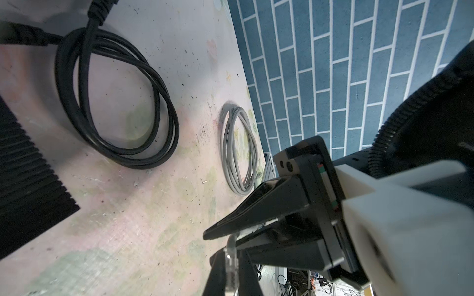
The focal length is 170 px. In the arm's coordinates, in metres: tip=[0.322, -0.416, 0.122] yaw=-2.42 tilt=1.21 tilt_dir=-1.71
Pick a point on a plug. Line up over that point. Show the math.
Plug: pixel (231, 264)
Where the gripper would land: (114, 238)
Offset right in the image: about -0.009 m, ignoring height (the point only appears right of the landing spot because of the viewpoint)
Offset up in the image: about 0.000 m
Image right, in the arm's axes = (cos(yaw), sin(yaw)) = (cos(-2.42), sin(-2.42)) = (-0.751, -0.661)
Image up, in the arm's axes = (-sin(yaw), cos(yaw)) = (0.661, -0.751)
Move = offset right * image right + offset up * image up = -0.009 * (-0.751, -0.661) + 0.000 * (0.661, -0.751) = (0.007, 0.006) m
Target = tip + move = (0.322, -0.416) + (0.007, 0.006) = (0.329, -0.410) m
Length of the move = sqrt(0.007^2 + 0.006^2) = 0.009 m
Lined up before the move (within 0.02 m)? 0.009 < 0.02, so yes
